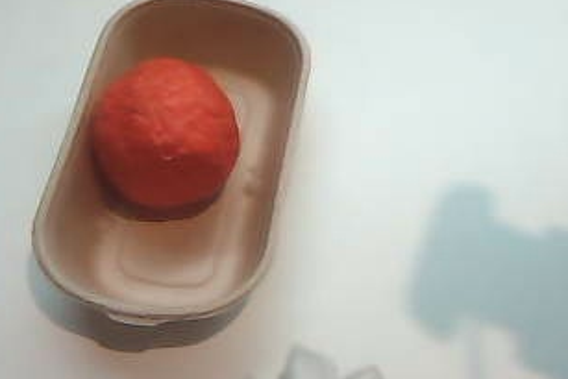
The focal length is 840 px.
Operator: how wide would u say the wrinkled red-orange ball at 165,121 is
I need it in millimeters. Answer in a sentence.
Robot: The width of the wrinkled red-orange ball at 165,121 is 71 millimeters.
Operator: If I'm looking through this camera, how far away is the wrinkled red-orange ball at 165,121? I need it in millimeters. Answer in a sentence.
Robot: Measured from the camera, the wrinkled red-orange ball at 165,121 is 405 millimeters away.
